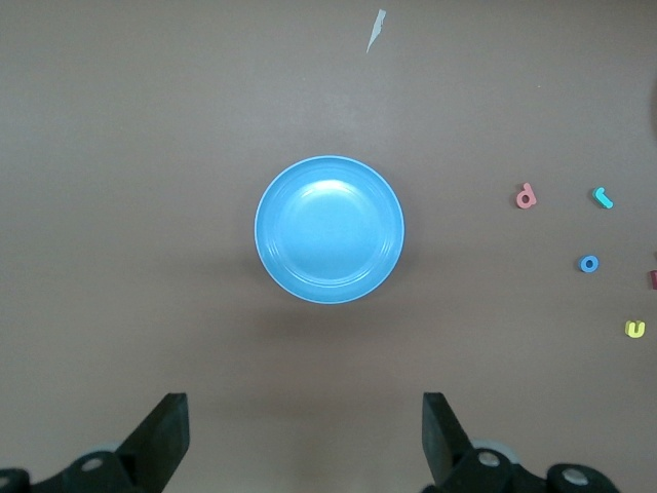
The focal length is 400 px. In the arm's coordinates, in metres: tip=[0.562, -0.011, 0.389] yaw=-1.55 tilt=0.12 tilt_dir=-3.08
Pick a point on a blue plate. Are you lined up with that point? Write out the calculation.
Blue plate: at (330, 218)
Where the gripper would land: (322, 236)
Gap right in the image: about 0.012 m
Gap up in the image: about 0.026 m
Image right, in the arm's axes = (cos(yaw), sin(yaw)) = (cos(-1.55), sin(-1.55)) = (0.021, -1.000)
Image up, in the arm's axes = (-sin(yaw), cos(yaw)) = (1.000, 0.021)
Move = gap right * image right + gap up * image up = 0.012 * (0.021, -1.000) + 0.026 * (1.000, 0.021) = (0.026, -0.011) m
Goal = tip + move = (0.562, -0.011) + (0.026, -0.011) = (0.588, -0.022) m
Length of the move = sqrt(0.026^2 + (-0.011)^2) = 0.028 m
Lined up (within 0.02 m)? 0.028 >= 0.02, so no
